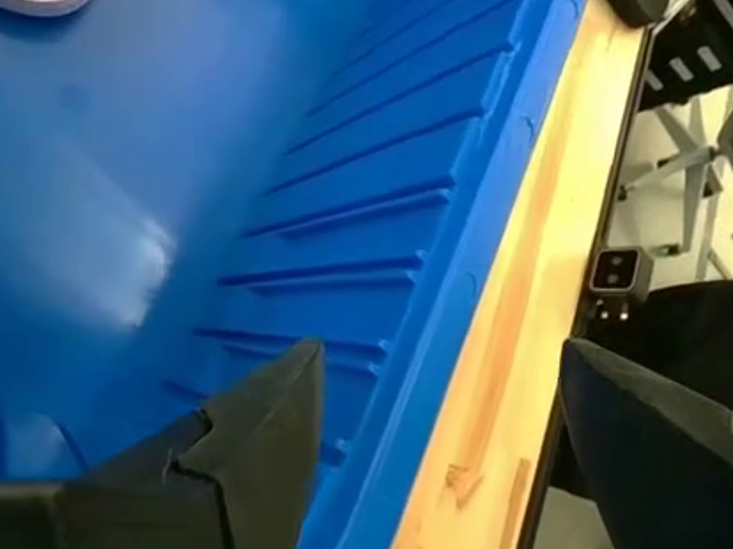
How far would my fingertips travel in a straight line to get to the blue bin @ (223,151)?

27.6 centimetres.

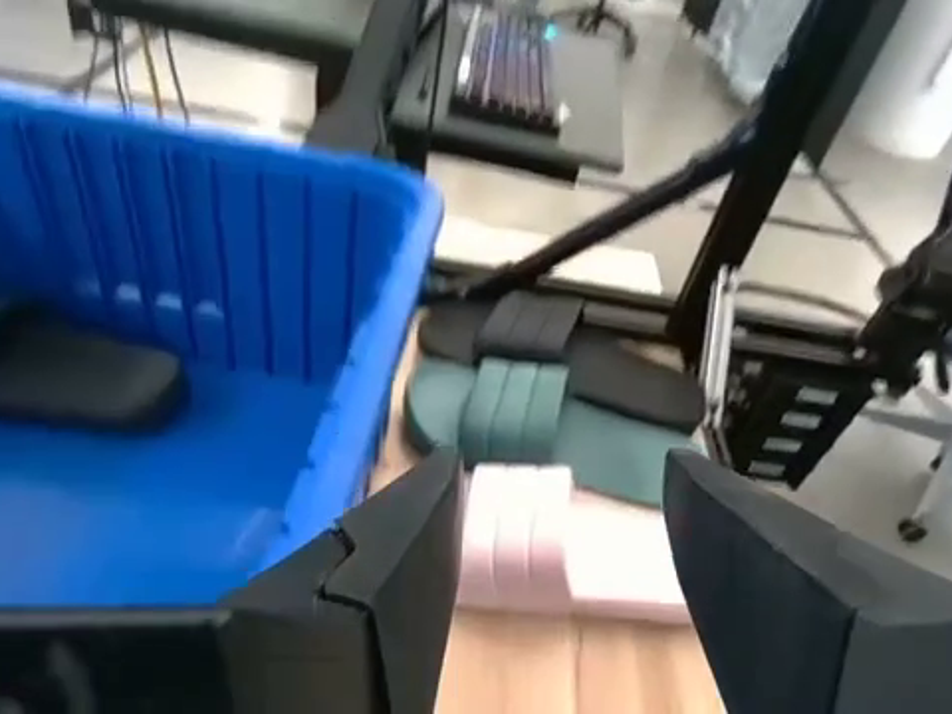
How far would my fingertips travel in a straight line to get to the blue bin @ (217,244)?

42.4 centimetres.

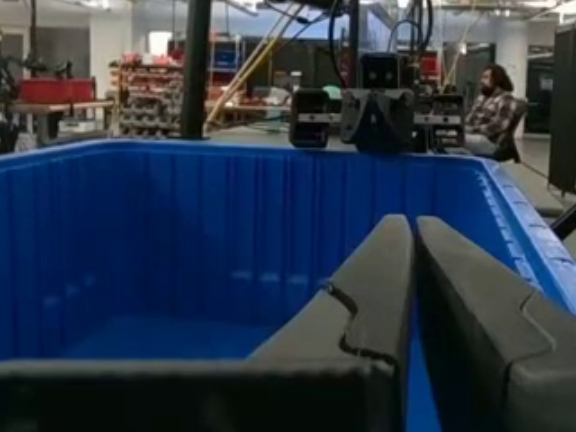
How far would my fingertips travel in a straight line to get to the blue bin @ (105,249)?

36.1 centimetres.

